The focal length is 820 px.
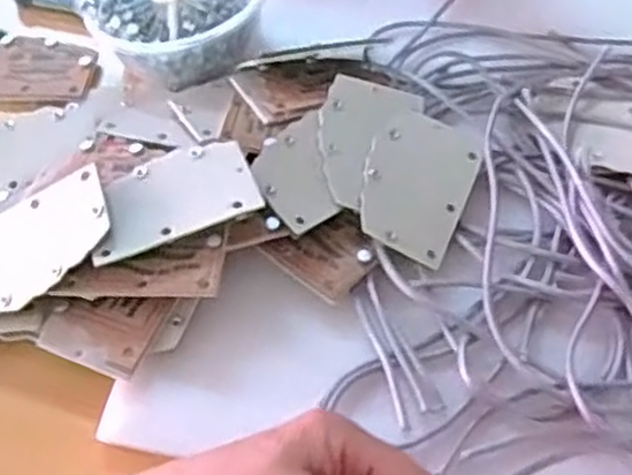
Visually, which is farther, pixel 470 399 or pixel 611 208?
pixel 611 208

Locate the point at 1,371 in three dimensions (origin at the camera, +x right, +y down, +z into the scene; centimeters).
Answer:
(-15.4, 6.6, 39.7)

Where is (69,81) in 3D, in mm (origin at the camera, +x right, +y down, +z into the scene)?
(-153, -96, 505)

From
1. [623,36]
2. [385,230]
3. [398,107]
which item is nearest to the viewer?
[385,230]

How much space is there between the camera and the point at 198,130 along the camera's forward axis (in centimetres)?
44.1

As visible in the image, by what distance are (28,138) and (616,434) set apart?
0.351 m

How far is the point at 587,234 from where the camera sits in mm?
411

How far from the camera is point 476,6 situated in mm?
532

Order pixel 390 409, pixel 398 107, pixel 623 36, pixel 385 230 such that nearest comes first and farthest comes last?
pixel 390 409 → pixel 385 230 → pixel 398 107 → pixel 623 36

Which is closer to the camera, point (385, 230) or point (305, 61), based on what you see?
point (385, 230)

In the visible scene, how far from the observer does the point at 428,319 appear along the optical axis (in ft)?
1.307

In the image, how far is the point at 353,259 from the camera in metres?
0.413

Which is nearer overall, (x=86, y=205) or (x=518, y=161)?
(x=86, y=205)

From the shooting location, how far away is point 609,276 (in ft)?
1.305

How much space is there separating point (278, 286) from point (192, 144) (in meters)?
0.090

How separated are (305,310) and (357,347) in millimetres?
31

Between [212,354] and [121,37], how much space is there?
202 mm

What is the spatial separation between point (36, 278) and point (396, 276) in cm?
17.6

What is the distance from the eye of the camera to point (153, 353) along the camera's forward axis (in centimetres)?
38.8

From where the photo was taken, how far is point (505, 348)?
15.27 inches

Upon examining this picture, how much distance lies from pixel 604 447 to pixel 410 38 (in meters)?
0.272

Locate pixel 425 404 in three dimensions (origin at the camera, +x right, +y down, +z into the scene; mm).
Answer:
(49, 76, 375)

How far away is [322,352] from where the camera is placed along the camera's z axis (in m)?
0.391
